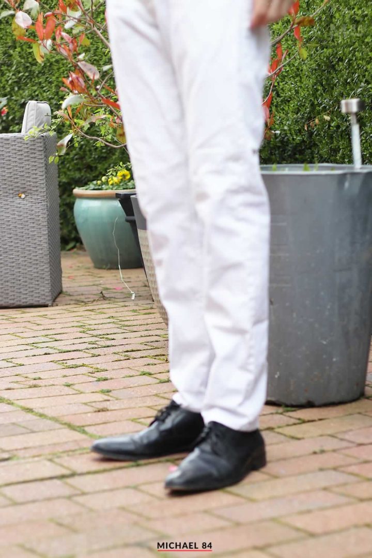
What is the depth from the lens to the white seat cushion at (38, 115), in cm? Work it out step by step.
Opposite edges: (28, 101), (28, 133)
Real span parallel to the image plane ≈ 16.4 cm
Span in the image = 133 - 101 = 32 px
Focal length ≈ 1560 px
Distance = focal length × real span / span in the image = 1560 × 16.4 / 32 = 799.5 cm
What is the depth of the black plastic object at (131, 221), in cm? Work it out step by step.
Opposite edges: (130, 190), (140, 267)
Real span parallel to the image plane ≈ 36.1 cm
Span in the image = √((140 - 130)² + (267 - 190)²) = 78 px
Distance = focal length × real span / span in the image = 1560 × 36.1 / 78 = 722.0 cm
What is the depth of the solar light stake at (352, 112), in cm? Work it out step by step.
Opposite edges: (355, 98), (355, 168)
Real span parallel to the image plane ≈ 20.5 cm
Span in the image = 168 - 98 = 70 px
Distance = focal length × real span / span in the image = 1560 × 20.5 / 70 = 456.9 cm
